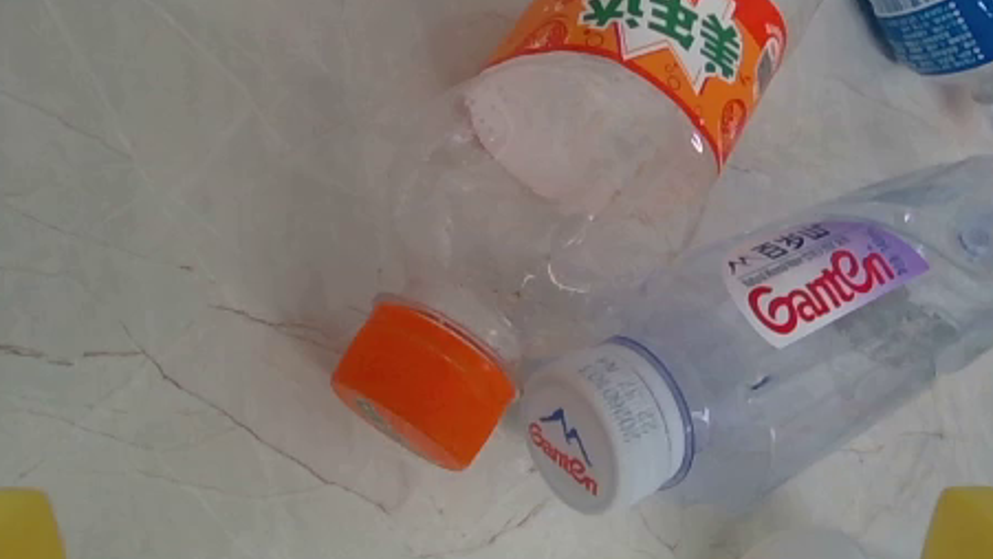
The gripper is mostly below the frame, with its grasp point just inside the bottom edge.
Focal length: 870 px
Would the orange cap near column 412, row 375 remain out ahead of the end effector after it moves 2 centimeters forward? Write 1 for yes and 0 for no.
1

Operator check: the orange cap near column 412, row 375 left or right of TCP? Reply in plain English.
Compared with the jaws, the orange cap near column 412, row 375 is off to the left.

